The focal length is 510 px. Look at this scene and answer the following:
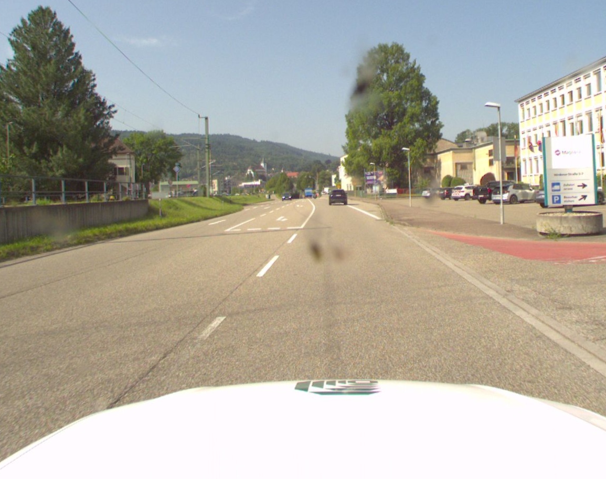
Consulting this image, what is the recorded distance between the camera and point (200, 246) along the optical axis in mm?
15357

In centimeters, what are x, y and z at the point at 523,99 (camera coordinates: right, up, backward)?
(2666, 1664, -5859)

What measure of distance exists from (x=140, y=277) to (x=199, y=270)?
3.64 ft

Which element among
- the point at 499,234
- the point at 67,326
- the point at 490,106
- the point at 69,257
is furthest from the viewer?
the point at 490,106

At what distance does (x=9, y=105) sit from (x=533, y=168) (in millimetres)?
58871

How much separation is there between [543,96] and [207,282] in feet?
182

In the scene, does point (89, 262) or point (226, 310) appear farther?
point (89, 262)

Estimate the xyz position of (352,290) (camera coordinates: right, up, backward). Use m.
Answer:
(0.77, -0.75, -7.88)

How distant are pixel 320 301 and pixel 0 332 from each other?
12.6ft

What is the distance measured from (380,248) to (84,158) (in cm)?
5355

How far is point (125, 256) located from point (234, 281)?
5.53 m

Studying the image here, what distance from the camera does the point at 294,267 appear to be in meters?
10.3

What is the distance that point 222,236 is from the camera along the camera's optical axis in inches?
732

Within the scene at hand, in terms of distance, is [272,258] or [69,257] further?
[69,257]

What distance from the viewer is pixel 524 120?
5903 centimetres

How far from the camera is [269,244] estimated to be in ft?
49.2

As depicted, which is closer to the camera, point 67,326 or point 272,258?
point 67,326

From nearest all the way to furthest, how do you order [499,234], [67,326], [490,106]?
[67,326] → [499,234] → [490,106]

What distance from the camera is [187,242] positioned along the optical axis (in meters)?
17.2

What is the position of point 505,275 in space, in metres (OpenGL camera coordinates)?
(3.49, -0.59, -8.68)

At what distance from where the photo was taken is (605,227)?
16212mm

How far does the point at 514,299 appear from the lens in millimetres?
6886

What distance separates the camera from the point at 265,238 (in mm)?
17133
